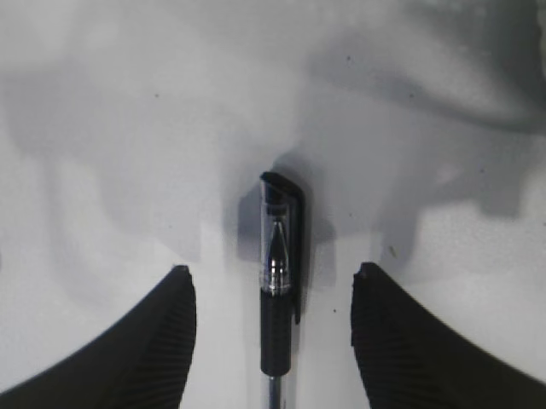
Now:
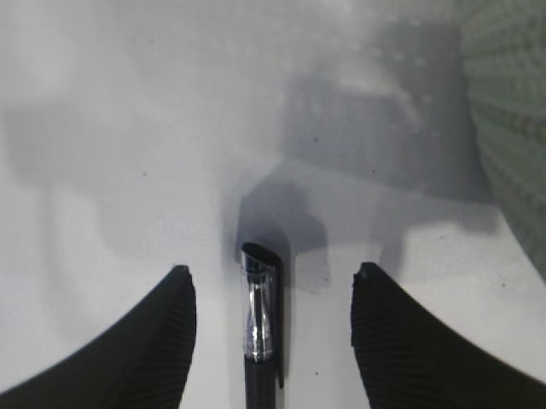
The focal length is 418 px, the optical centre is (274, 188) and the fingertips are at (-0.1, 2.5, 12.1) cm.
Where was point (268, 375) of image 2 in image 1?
[284, 309]
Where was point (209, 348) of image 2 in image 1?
[222, 285]
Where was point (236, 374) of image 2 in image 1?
[251, 308]
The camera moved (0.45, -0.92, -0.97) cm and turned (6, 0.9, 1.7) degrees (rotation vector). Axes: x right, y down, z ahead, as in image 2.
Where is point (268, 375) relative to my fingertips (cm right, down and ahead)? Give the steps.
Same point in image 1: (284, 309)
Lens distortion: small
With the camera's turn undone = (284, 309) rotated by (-6, -0.9, -1.7) degrees = (282, 358)
Parallax in y = 358 - 375 = -17 px
Pixels from centre = 358 - 188 = 170 px
Depth = (focal length * move down - pixels from centre * move ahead) / parallax = (418 * (-0.92) - 170 * (-0.97)) / (-17) = (-384.56 - (-164.9)) / (-17) = -219.66 / (-17) = 12.9 cm
Right of the camera = (x - centre x) * depth / focal length = (268 - 274) * 12.9 / 418 = -0.2 cm
Down from the camera = (y - centre y) * depth / focal length = (375 - 188) * 12.9 / 418 = 5.8 cm
From the fingertips = (right, down, depth) - fingertips = (-0.2, 5.8, 12.9) - (-0.1, 2.5, 12.1) = (-0.1, 3.3, 0.8) cm
If I closed now, would that point be between the fingertips? no
